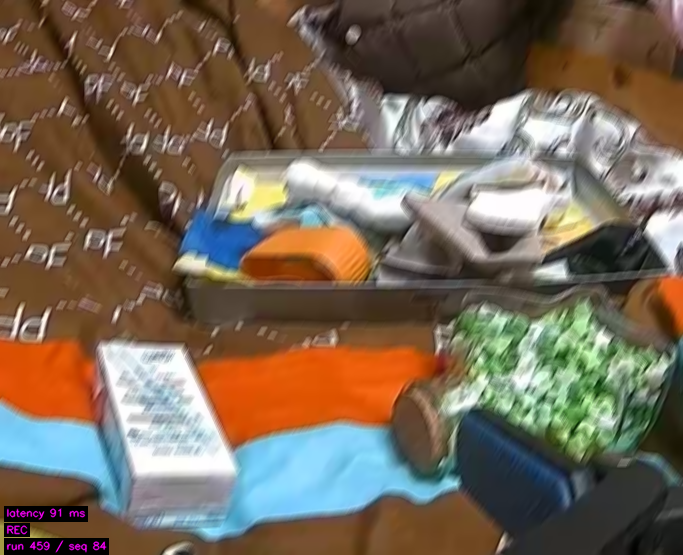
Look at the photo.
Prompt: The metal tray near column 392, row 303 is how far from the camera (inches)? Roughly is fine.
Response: 21 inches.

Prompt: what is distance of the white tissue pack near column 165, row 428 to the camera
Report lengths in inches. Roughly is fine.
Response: 14 inches.

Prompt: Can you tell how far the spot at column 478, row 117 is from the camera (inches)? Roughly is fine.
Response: 37 inches.

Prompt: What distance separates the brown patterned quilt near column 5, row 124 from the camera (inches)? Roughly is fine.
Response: 25 inches.

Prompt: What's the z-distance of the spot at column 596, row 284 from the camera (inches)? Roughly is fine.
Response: 20 inches.

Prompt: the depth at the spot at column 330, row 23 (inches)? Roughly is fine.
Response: 48 inches.

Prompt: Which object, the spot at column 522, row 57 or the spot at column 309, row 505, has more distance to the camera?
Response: The spot at column 522, row 57.

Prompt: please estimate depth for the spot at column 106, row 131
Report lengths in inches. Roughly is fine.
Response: 27 inches.

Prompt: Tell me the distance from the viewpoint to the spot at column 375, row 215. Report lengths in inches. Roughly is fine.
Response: 23 inches.

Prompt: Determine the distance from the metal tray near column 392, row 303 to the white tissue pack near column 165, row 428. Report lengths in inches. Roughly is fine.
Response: 8 inches.

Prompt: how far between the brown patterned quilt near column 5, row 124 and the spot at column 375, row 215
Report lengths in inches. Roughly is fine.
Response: 14 inches.

